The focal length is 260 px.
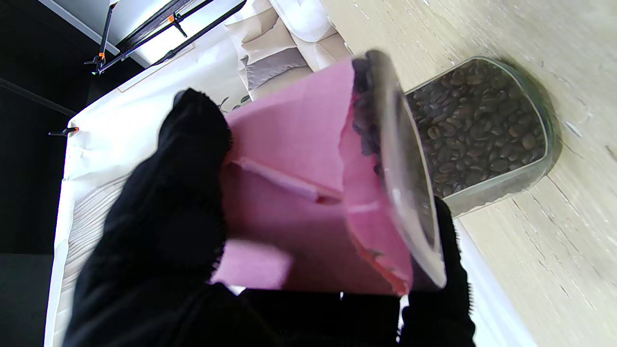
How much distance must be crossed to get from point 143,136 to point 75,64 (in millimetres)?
2662

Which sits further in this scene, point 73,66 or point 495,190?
point 73,66

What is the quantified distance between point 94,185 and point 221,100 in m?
0.567

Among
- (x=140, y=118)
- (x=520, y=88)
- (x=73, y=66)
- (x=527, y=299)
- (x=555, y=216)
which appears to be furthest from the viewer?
(x=73, y=66)

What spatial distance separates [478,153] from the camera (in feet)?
0.591

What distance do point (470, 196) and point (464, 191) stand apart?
1.2 cm

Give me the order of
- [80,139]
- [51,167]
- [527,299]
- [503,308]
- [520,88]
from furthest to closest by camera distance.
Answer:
[51,167] → [80,139] → [503,308] → [527,299] → [520,88]

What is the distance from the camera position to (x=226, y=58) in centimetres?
101.7

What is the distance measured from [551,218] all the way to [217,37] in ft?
4.031

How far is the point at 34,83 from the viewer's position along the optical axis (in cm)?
234.8

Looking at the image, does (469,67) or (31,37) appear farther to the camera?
(31,37)

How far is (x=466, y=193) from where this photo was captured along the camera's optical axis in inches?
7.39

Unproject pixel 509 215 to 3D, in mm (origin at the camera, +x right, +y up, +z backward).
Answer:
(242, -43, -299)

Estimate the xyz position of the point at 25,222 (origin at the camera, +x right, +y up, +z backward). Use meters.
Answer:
(-2.031, -0.332, -1.925)

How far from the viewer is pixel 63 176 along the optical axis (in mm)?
1091

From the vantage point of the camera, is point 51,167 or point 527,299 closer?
point 527,299

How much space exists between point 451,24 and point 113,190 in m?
1.013

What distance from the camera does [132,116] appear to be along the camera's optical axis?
1047 millimetres

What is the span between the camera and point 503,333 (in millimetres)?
422

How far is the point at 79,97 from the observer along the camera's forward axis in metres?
2.682

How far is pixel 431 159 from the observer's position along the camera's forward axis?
186 millimetres

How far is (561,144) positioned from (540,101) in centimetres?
3.3

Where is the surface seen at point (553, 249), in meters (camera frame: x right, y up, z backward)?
(0.241, -0.067, -0.245)
